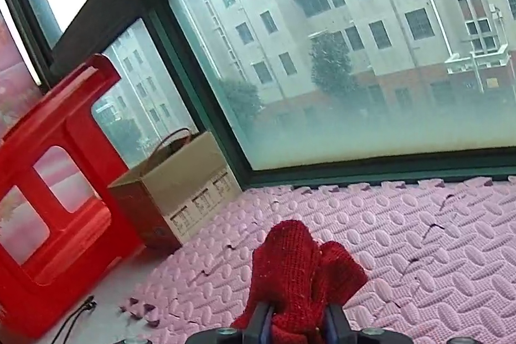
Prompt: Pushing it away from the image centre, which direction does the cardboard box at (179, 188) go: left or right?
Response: left

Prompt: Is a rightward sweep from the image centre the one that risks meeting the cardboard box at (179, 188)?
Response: no

